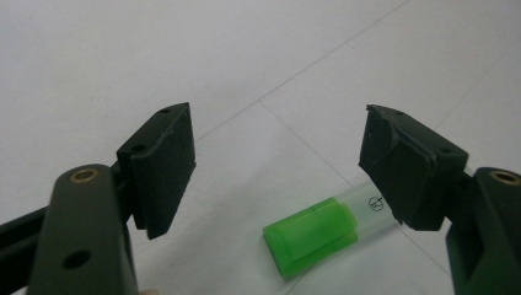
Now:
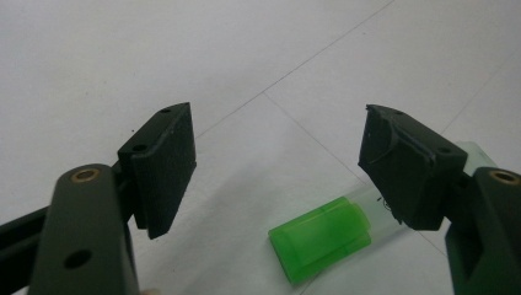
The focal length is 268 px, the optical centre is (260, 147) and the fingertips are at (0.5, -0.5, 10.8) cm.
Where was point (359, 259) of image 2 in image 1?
[347, 255]
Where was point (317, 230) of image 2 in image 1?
[308, 227]
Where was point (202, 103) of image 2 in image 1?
[201, 110]
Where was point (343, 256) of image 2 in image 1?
[332, 251]
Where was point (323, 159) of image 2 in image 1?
[314, 163]
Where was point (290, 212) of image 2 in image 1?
[283, 211]
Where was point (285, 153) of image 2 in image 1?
[279, 157]
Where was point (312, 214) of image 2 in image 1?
[304, 213]
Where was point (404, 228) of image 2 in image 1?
[397, 227]
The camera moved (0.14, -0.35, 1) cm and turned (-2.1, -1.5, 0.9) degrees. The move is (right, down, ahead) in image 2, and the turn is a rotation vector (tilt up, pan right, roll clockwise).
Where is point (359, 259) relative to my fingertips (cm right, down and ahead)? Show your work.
Match in image 1: (347, 255)
Lens distortion: small
Corrected for the turn = (347, 255) rotated by (2.1, 1.5, -0.9) degrees = (355, 243)
Disparity in y = 243 − 259 = -16 px
Pixels from centre = 243 − 147 = 96 px
Depth = (focal length × move down − pixels from centre × move ahead) ÷ disparity = (268 × (-0.35) − 96 × 1) ÷ (-16) = (-93.8 − 96) ÷ (-16) = -189.8 ÷ (-16) = 11.9 cm
Right of the camera = (x − centre x) × depth ÷ focal length = (359 − 260) × 11.9 ÷ 268 = 4.4 cm
Down from the camera = (y − centre y) × depth ÷ focal length = (259 − 147) × 11.9 ÷ 268 = 5.0 cm
From the fingertips = (right, down, depth) − fingertips = (4.4, 5.0, 11.9) − (0.5, -0.5, 10.8) = (3.9, 5.5, 1.1) cm
Would closing now pinch that exact spot? no
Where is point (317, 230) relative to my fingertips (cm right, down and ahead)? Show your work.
Match in image 1: (308, 227)
Lens distortion: small
Corrected for the turn = (308, 227) rotated by (2.1, 1.5, -0.9) degrees = (316, 216)
Disparity in y = 216 − 230 = -14 px
Pixels from centre = 216 − 147 = 69 px
Depth = (focal length × move down − pixels from centre × move ahead) ÷ disparity = (268 × (-0.35) − 69 × 1) ÷ (-14) = (-93.8 − 69) ÷ (-14) = -162.8 ÷ (-14) = 11.6 cm
Right of the camera = (x − centre x) × depth ÷ focal length = (317 − 260) × 11.6 ÷ 268 = 2.5 cm
Down from the camera = (y − centre y) × depth ÷ focal length = (230 − 147) × 11.6 ÷ 268 = 3.6 cm
From the fingertips = (right, down, depth) − fingertips = (2.5, 3.6, 11.6) − (0.5, -0.5, 10.8) = (2.0, 4.1, 0.8) cm
Would closing now pinch that exact spot? no
